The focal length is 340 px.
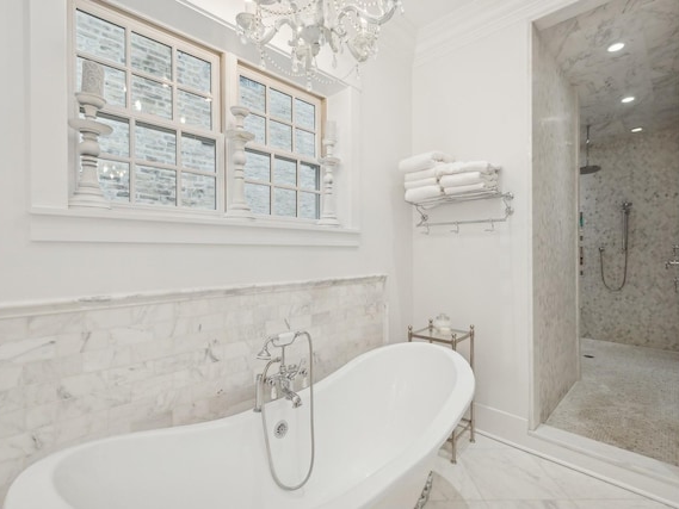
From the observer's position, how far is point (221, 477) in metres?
1.26

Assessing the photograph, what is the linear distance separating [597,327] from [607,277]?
657mm

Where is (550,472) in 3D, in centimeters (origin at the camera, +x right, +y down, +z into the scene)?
(116, 119, 182)

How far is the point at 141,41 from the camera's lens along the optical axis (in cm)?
153

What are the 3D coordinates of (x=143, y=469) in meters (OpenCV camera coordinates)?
(-0.64, 0.70, 1.12)

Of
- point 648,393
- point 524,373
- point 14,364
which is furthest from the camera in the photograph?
point 648,393

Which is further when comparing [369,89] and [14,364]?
[369,89]

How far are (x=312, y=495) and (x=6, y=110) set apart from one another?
71.1 inches

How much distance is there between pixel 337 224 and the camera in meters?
2.13

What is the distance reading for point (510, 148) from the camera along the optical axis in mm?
2115

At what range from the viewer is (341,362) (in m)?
2.07

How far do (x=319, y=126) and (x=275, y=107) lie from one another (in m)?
0.33

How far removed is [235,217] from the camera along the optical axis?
1633 millimetres

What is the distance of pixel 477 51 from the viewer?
225 cm

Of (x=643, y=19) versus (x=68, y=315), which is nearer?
(x=68, y=315)

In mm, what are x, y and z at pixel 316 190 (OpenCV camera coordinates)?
(-146, -424, 2225)

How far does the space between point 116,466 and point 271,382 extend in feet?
1.90

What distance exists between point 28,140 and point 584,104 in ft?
13.1

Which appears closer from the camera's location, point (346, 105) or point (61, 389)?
point (61, 389)

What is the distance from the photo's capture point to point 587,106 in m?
3.16

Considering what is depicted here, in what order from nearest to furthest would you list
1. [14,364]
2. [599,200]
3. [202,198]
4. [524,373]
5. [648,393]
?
[14,364], [202,198], [524,373], [648,393], [599,200]

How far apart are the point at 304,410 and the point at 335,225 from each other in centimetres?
107

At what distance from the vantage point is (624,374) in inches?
122
